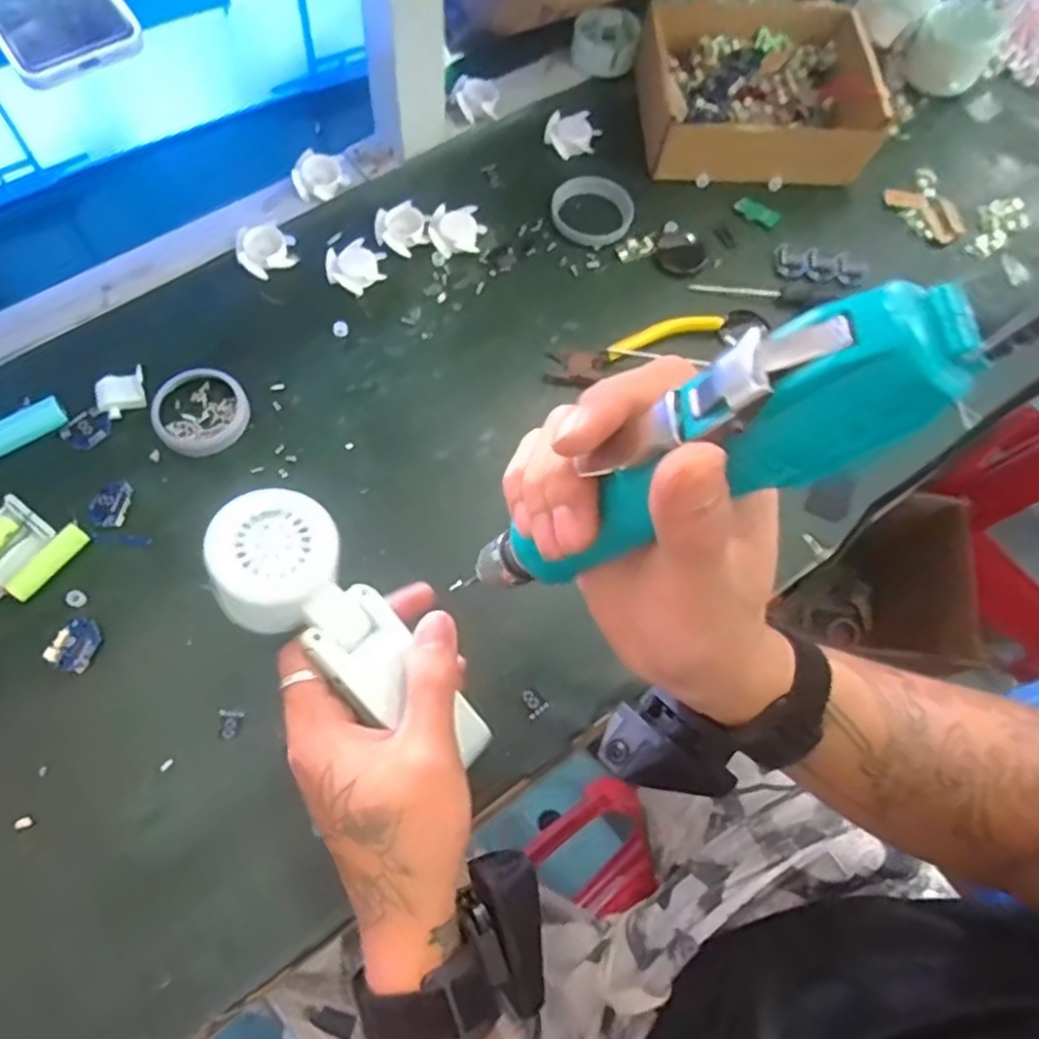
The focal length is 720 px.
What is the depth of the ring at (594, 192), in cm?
53.6
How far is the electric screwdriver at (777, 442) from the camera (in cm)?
22.1
